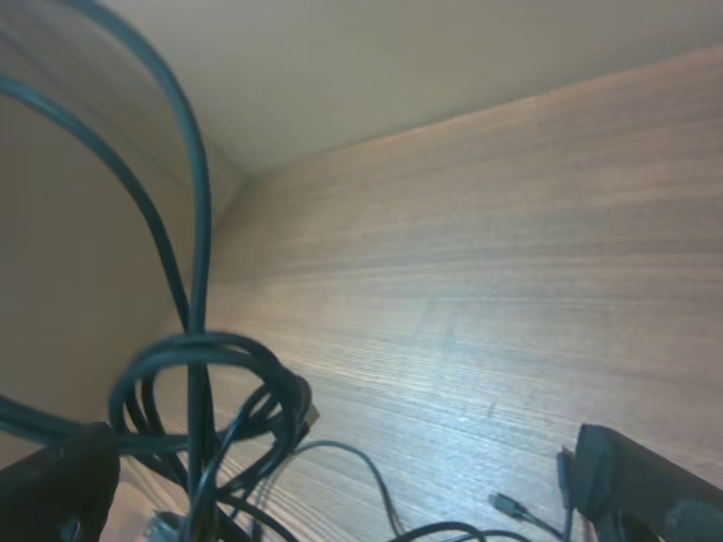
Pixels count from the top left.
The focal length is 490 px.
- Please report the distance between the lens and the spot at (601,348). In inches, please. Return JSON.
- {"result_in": 14}
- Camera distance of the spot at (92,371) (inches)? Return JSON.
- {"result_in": 33}
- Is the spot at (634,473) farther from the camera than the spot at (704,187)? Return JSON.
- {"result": false}
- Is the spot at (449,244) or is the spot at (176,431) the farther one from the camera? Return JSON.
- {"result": "spot at (176,431)"}
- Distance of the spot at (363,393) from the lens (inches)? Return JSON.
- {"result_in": 19}
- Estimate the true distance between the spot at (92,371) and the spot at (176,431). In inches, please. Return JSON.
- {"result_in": 12}
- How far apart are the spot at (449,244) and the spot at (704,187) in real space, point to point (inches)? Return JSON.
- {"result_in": 9}
